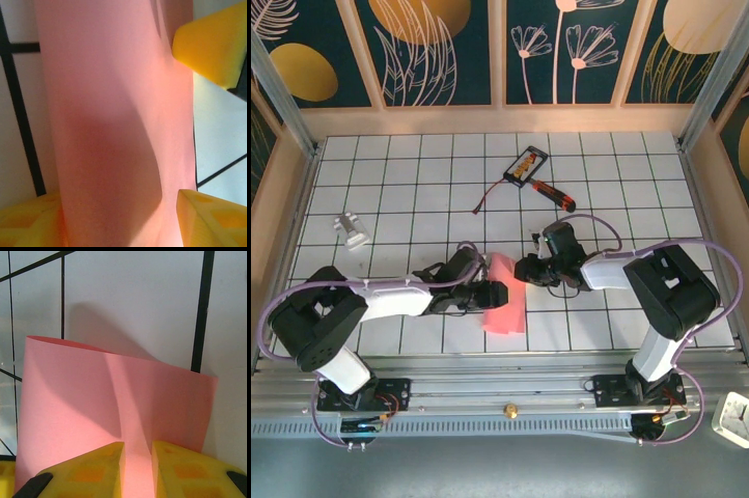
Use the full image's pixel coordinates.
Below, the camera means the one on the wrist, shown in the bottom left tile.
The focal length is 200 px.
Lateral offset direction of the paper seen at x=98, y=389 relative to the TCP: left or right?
Left.
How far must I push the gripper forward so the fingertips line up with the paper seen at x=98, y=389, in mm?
16 millimeters.
